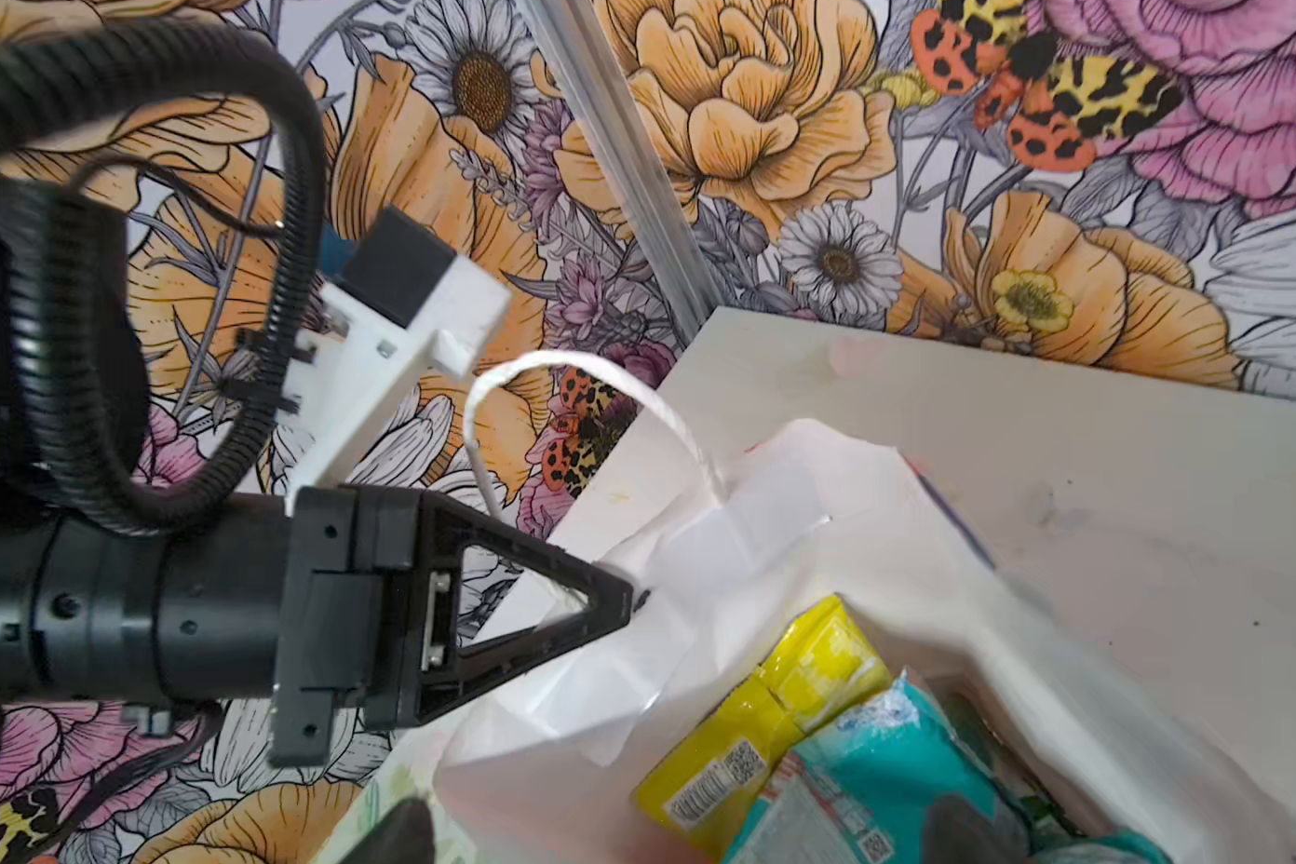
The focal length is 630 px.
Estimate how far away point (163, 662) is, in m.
0.16
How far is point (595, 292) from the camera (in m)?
0.65
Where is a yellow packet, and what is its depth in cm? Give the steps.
Pixel: (822, 670)
Endpoints: (670, 829), (861, 633)
Size in the image = sqrt((861 - 670)^2 + (829 - 633)^2) = 274 px
Real size ≈ 12.1 cm
Distance from the camera = focal length * real size / size in the image = 630 * 12.1 / 274 = 27.8 cm
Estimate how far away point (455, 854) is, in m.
0.48
